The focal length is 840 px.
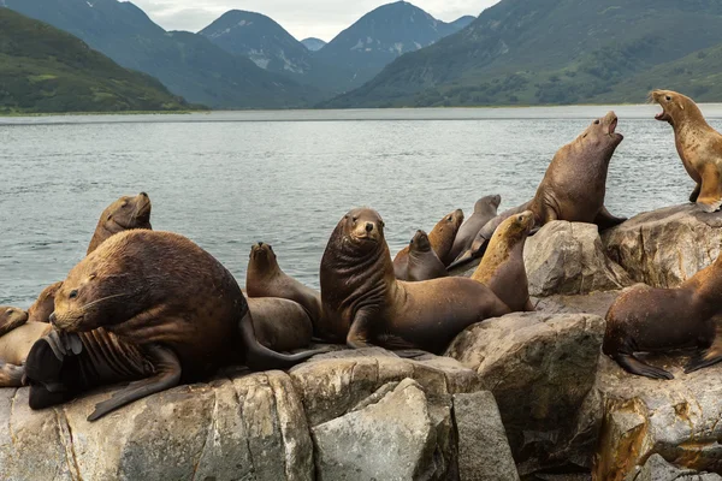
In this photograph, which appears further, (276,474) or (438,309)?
(438,309)

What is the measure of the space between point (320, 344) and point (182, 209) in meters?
21.0

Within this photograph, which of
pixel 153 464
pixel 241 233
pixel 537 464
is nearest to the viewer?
pixel 153 464

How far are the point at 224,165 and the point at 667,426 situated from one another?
4086cm

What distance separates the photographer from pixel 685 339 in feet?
23.7

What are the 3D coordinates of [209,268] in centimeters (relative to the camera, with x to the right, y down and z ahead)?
(-106, 20, 595)

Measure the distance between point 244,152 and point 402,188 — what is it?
26108 millimetres

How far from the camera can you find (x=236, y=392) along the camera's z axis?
537 centimetres

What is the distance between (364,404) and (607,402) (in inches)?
85.3

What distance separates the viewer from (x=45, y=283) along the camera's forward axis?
54.7 ft

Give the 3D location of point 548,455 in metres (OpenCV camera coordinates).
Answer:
(1.45, 1.67, 6.55)

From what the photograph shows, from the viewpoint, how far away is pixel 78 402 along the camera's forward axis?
18.0 feet

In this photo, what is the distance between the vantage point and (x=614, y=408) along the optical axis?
650 cm

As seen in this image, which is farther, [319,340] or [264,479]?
[319,340]

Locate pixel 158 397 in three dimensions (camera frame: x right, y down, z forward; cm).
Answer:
(-128, 99, 532)

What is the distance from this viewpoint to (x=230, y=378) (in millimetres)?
5734

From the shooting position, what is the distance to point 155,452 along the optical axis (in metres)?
5.08

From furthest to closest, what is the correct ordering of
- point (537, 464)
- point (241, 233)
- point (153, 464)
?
point (241, 233)
point (537, 464)
point (153, 464)

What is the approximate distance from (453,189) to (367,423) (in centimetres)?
2679

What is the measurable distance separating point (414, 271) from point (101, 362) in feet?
15.7

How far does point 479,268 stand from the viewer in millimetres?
8617

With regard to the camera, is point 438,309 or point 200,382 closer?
point 200,382

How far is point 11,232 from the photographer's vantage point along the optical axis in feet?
76.6
